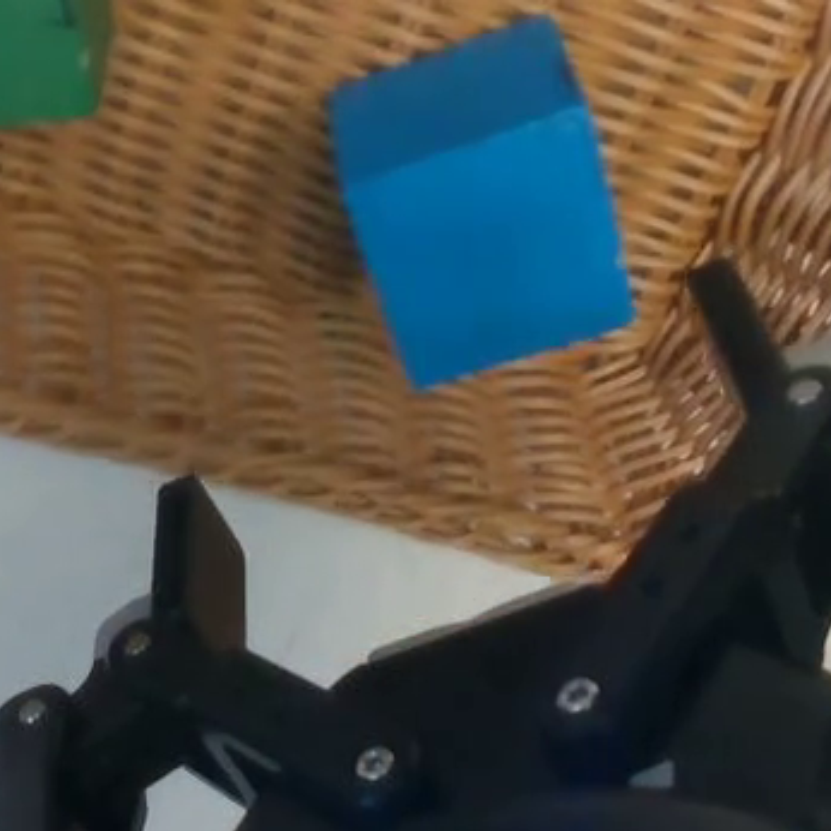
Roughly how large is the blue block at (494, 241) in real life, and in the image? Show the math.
True size ≈ 6.8 cm
Edges: (433, 57), (532, 353)
Size in the image = sqrt((532 - 433)^2 + (353 - 57)^2) = 312 px
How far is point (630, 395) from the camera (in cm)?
37.2
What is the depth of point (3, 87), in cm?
27.3
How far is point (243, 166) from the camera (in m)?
0.340
